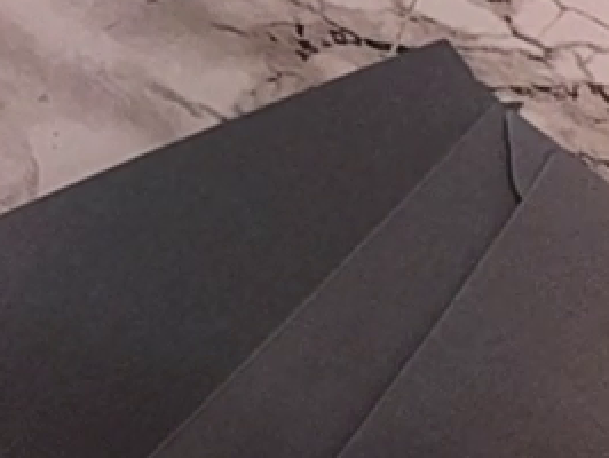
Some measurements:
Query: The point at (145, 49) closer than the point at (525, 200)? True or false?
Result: False.
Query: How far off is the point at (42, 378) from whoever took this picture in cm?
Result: 14.5 cm.
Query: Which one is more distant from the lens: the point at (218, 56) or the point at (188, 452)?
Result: The point at (218, 56).
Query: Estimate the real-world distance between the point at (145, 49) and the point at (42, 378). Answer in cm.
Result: 7.5 cm.
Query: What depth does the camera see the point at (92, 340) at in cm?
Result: 14.6 cm.
